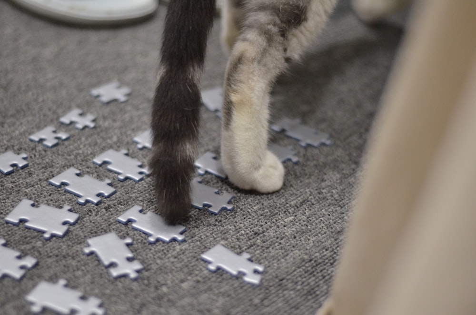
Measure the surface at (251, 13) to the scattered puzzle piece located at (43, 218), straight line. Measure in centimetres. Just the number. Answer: 14.5
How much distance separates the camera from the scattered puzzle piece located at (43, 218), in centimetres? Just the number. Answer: 32.9
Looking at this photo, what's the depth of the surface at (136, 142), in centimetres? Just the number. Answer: 38.7
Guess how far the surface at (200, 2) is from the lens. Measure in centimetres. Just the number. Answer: 31.6
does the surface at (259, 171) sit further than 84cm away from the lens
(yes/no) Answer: No
